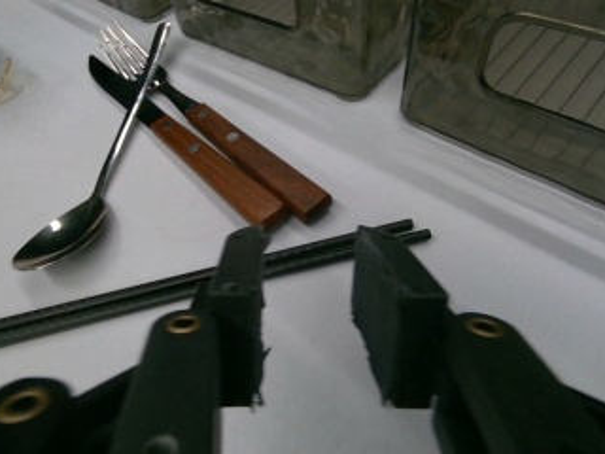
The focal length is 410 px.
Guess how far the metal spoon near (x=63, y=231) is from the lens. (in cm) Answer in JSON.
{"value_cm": 17.7}
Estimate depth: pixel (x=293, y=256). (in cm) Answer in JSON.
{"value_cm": 16.6}
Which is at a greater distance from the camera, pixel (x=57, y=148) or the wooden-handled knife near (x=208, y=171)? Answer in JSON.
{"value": "pixel (x=57, y=148)"}
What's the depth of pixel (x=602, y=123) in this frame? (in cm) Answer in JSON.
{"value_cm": 14.8}
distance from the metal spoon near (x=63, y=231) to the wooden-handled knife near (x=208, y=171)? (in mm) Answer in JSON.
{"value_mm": 71}
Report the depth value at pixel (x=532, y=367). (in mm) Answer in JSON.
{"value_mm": 62}
